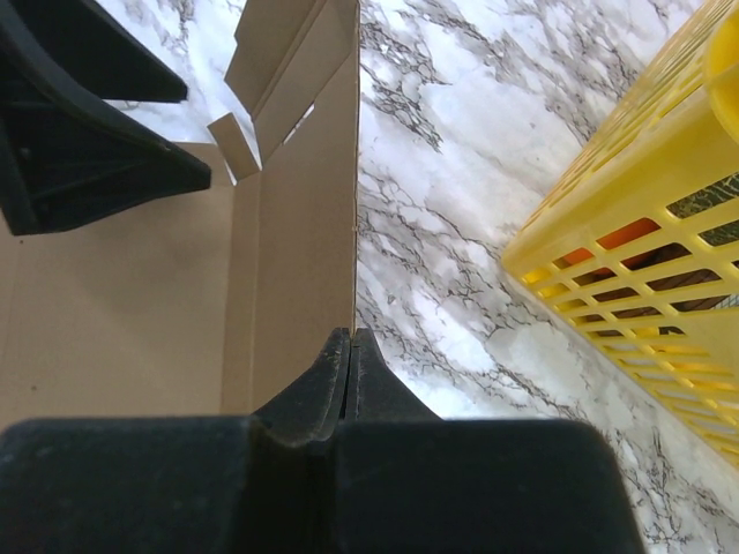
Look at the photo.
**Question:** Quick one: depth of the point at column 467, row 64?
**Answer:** 356 millimeters

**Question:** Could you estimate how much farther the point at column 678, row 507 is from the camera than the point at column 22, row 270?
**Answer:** 44 millimeters

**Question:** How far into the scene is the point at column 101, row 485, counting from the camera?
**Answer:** 31 millimeters

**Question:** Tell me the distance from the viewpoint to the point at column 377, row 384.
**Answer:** 95 millimeters

